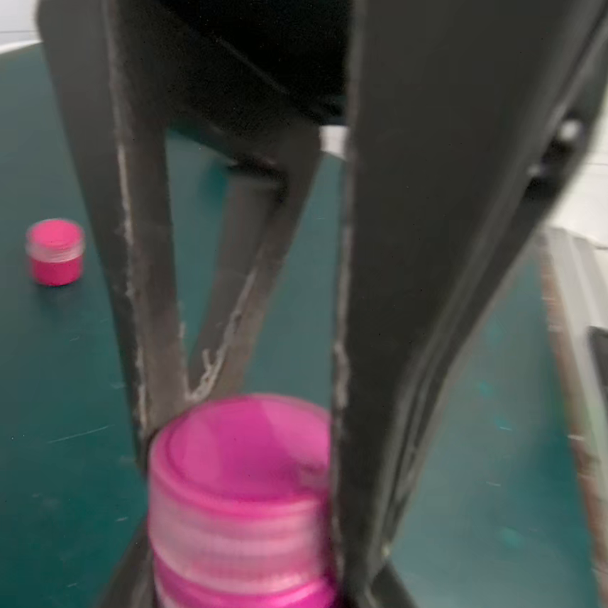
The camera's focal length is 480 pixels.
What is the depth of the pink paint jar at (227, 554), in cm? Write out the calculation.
Actual size ≈ 2.6 cm
Opposite edges: (153, 559), (327, 548)
Size in pixels = sqrt((327 - 153)^2 + (559 - 548)^2) = 174 px
Distance from the camera = focal length * actual size / size in pixels = 480 * 2.6 / 174 = 7.2 cm
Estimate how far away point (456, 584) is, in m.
0.26
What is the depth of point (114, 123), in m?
0.08
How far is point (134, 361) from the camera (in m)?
0.09
